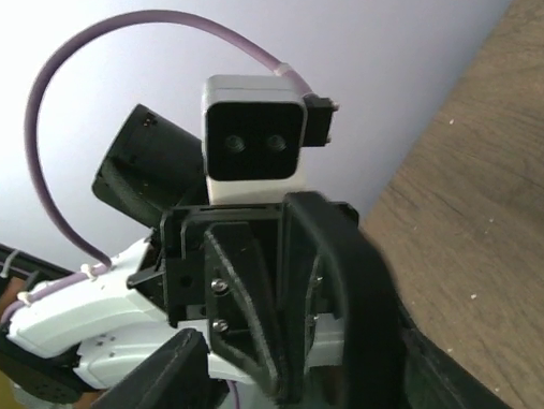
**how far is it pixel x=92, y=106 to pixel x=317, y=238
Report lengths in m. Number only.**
0.605

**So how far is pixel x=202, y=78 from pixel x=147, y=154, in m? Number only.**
0.383

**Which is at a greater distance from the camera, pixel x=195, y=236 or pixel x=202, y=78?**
pixel x=202, y=78

